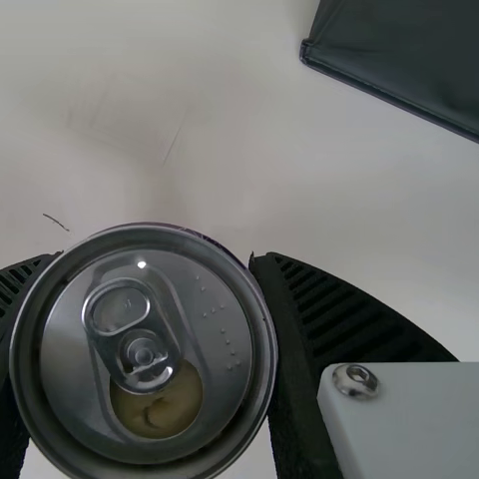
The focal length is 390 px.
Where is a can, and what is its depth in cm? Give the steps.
Pixel: (143, 351)
Edges: (10, 351), (276, 351)
Apparent span = 276 − 10 = 266 px
Physical span ≈ 5.5 cm
Depth = focal length × physical span / apparent span = 390 × 5.5 / 266 = 8.1 cm
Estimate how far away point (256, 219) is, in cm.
28.5
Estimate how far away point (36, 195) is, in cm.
28.2
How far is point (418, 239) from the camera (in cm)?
28.7
